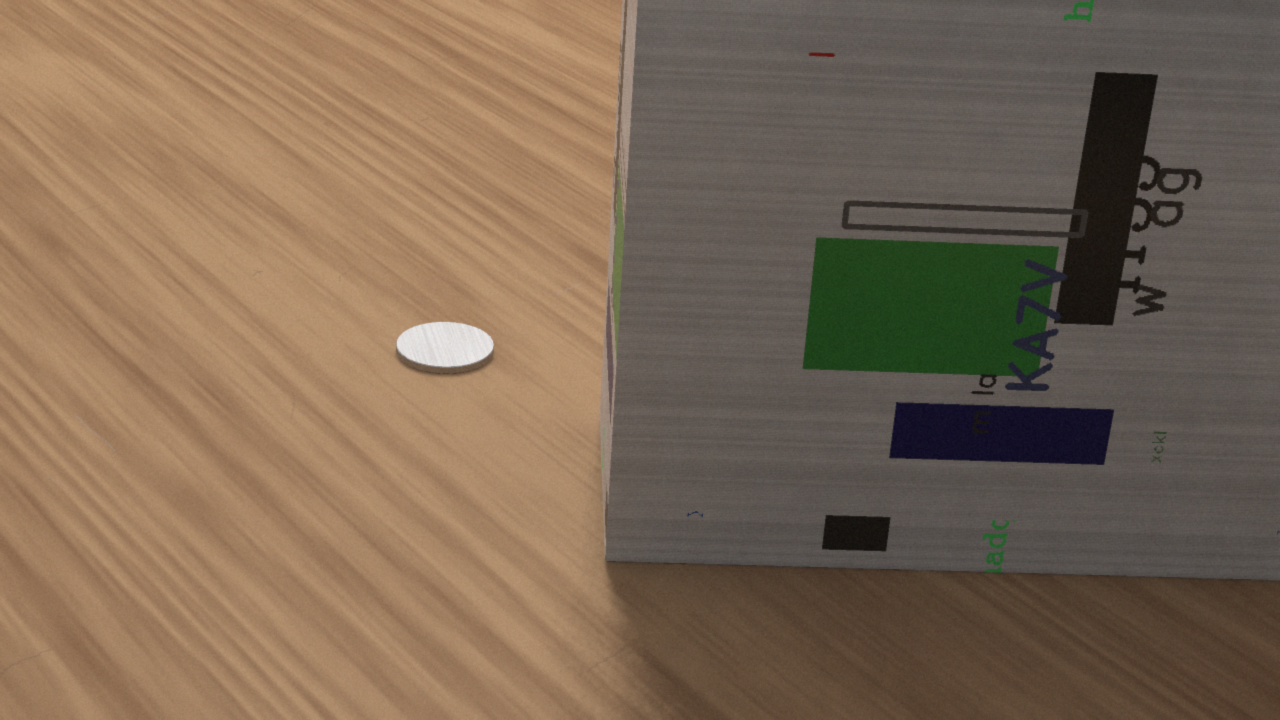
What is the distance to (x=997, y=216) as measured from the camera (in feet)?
1.310

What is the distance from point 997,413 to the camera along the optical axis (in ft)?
1.376

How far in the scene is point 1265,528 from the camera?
0.434m

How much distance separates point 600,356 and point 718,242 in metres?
0.118

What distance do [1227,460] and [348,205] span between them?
26.2 cm

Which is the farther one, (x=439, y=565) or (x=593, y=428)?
(x=593, y=428)

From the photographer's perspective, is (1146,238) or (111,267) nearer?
(1146,238)

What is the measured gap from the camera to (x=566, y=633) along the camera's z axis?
1.347 feet

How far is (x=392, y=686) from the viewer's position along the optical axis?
39.2cm

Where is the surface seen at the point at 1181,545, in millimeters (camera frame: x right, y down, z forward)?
(112, 38, 436)

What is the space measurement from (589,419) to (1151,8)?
166 millimetres

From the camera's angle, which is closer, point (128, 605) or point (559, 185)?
point (128, 605)

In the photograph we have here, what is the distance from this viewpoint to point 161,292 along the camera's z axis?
53.1 centimetres

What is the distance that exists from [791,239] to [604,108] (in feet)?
0.887

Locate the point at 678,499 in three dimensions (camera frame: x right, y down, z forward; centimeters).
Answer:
(0.8, 2.8, 42.6)

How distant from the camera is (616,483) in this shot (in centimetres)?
42.4

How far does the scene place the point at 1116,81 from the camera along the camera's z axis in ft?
1.271

